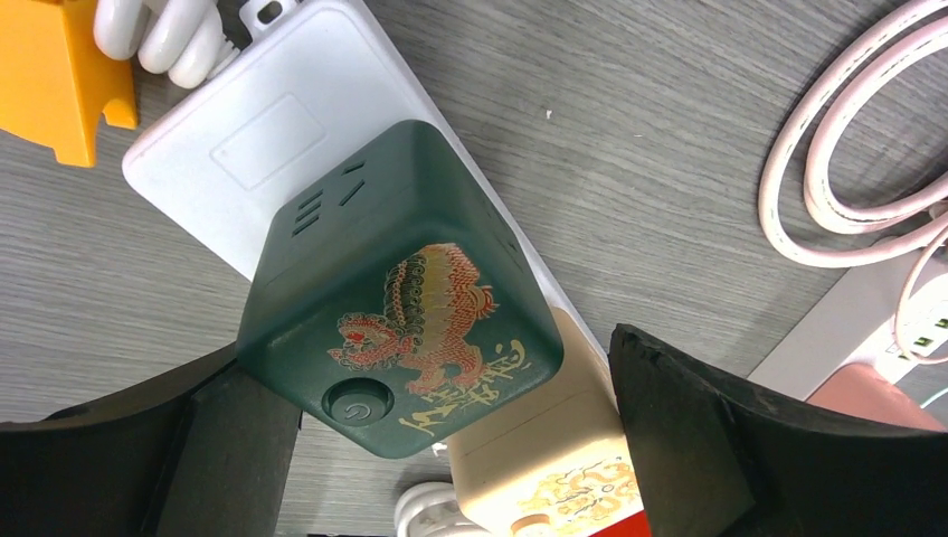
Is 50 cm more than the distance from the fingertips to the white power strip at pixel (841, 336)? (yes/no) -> yes
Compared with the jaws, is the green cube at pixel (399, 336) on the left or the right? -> That's left.
